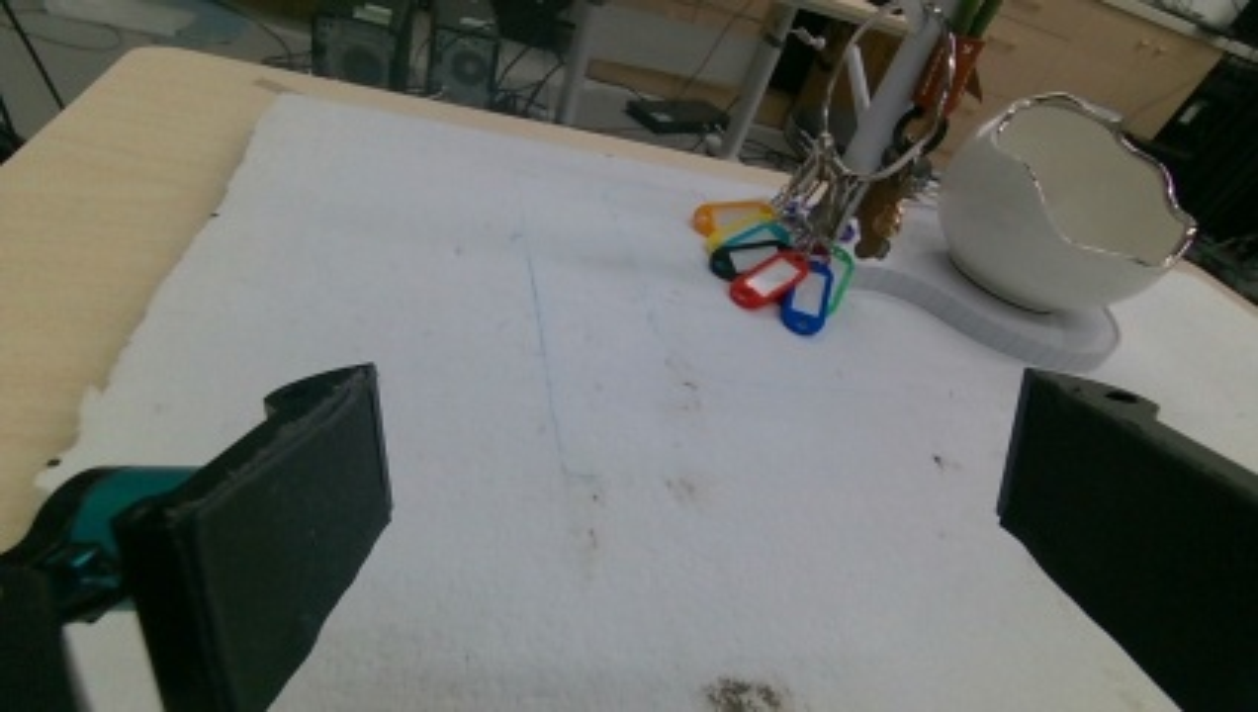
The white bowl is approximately 126 mm in width.
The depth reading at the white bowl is 410 mm.
